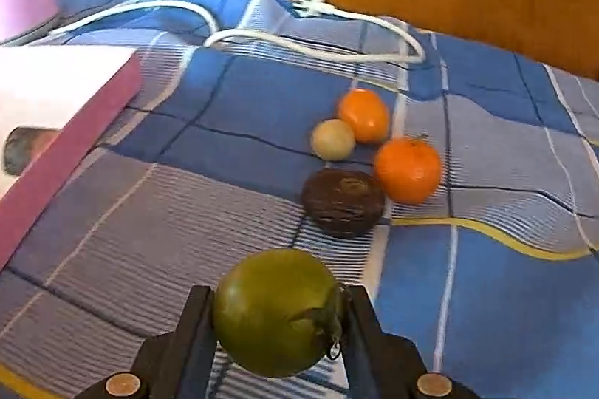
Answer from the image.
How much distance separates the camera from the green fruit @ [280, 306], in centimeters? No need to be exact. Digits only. 10
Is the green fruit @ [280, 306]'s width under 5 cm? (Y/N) Y
